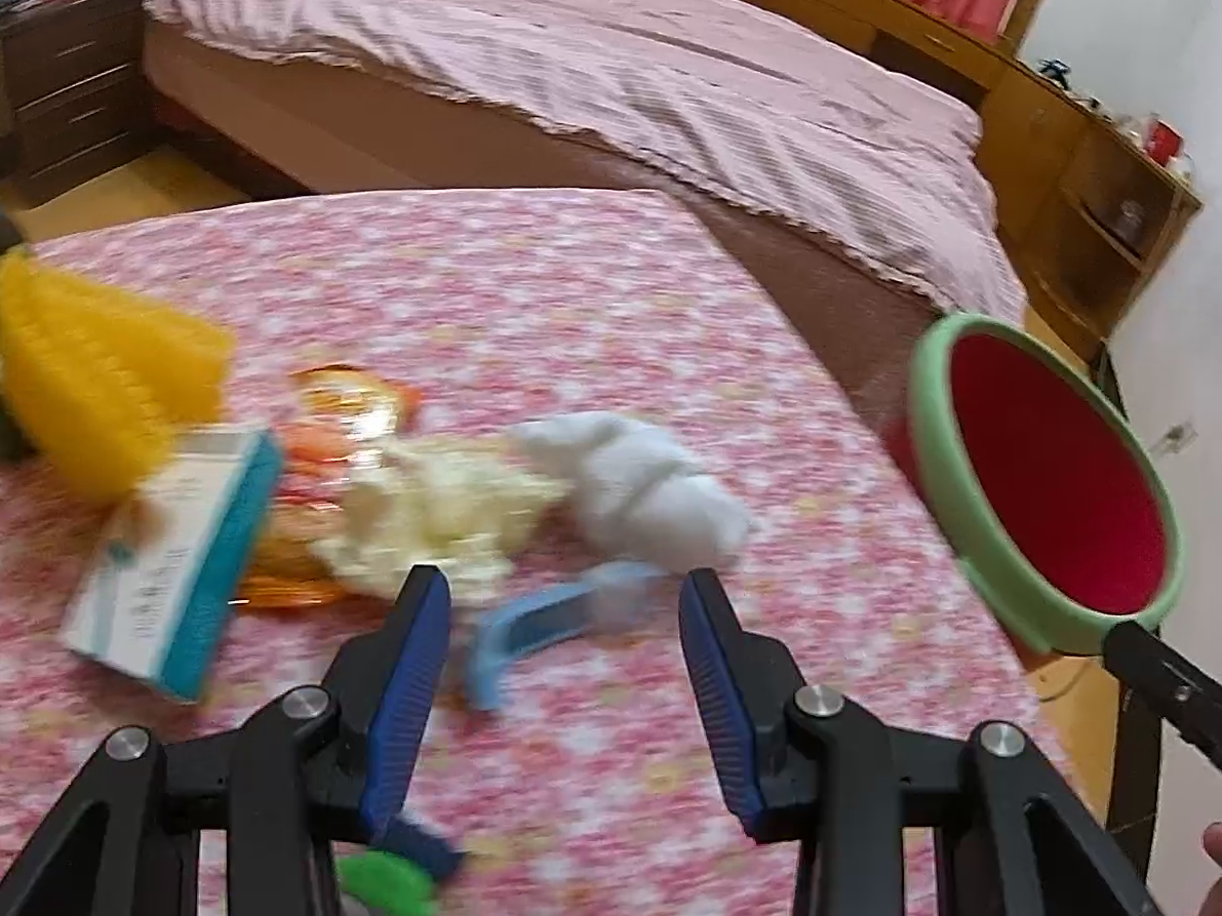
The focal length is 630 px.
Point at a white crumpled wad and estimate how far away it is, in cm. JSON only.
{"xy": [642, 482], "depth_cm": 20.4}
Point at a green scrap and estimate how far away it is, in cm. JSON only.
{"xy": [386, 877], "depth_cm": 12.5}
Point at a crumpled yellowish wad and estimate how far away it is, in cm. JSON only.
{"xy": [437, 513], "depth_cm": 17.6}
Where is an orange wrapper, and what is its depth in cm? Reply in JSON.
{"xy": [350, 410], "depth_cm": 21.6}
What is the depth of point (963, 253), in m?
0.65
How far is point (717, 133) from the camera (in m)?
0.74
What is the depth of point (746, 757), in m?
0.07
